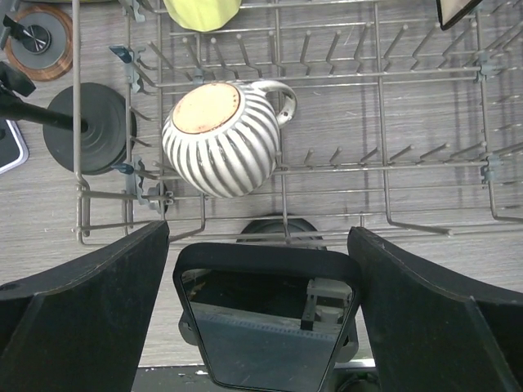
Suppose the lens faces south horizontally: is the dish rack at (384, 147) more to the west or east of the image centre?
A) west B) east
A
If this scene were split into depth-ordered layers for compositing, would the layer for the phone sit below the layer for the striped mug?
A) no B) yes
A
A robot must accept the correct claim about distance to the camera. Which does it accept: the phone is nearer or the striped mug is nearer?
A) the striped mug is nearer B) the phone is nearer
B
